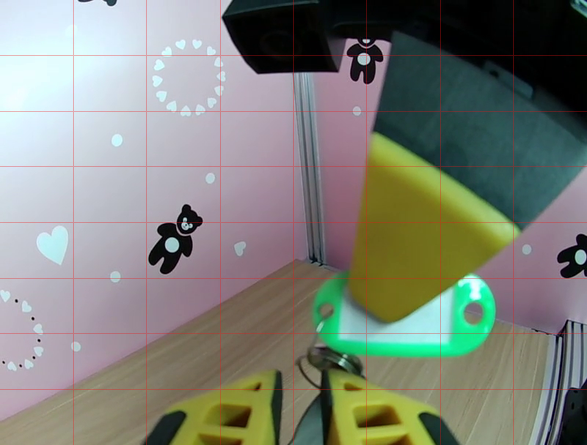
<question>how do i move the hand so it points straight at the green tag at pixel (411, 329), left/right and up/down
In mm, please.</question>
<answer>Right by 25 millimeters, then up by 30 millimeters</answer>
